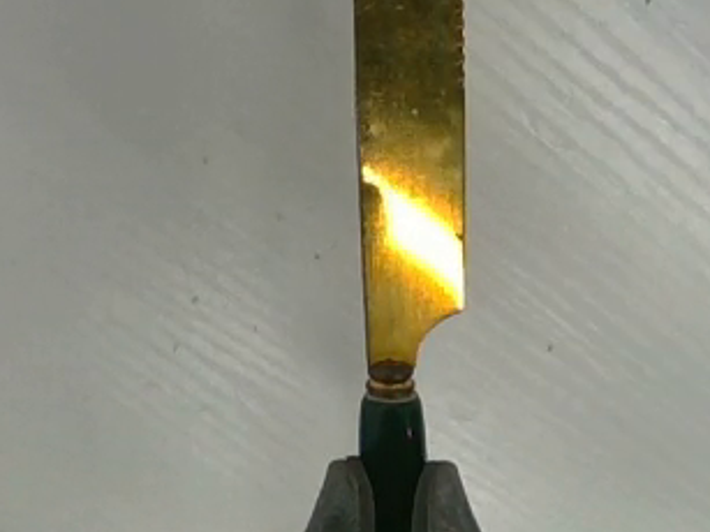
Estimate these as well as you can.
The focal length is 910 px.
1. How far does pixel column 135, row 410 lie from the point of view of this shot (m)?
approx. 0.196 meters
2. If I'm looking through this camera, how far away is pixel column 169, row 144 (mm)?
approx. 181 millimeters
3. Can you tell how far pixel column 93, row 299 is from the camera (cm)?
approx. 19.0 centimeters
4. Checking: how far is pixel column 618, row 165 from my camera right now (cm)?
approx. 17.9 centimeters
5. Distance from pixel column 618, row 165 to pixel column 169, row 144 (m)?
approx. 0.088 meters
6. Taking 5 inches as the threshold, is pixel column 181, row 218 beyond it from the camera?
yes
